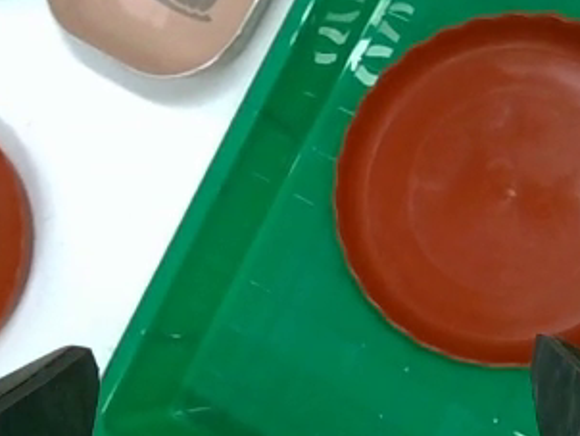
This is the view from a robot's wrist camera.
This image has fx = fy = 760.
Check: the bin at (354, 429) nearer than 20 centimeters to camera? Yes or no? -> No
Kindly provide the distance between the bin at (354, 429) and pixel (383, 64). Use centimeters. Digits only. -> 19.4
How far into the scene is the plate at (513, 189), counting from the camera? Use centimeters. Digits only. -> 37.1
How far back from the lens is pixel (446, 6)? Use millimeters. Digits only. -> 405
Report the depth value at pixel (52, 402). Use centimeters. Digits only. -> 12.8
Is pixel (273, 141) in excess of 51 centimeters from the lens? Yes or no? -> No
